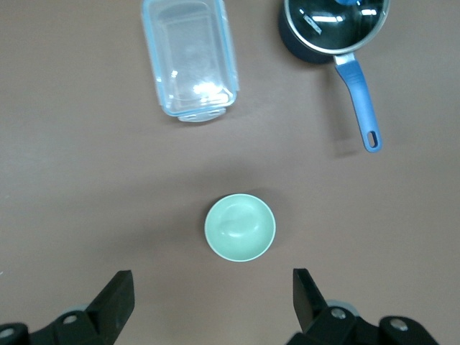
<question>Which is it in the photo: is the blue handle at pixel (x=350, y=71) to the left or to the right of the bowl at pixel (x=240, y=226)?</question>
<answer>right</answer>
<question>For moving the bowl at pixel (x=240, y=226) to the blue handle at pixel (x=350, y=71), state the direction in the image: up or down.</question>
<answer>up</answer>
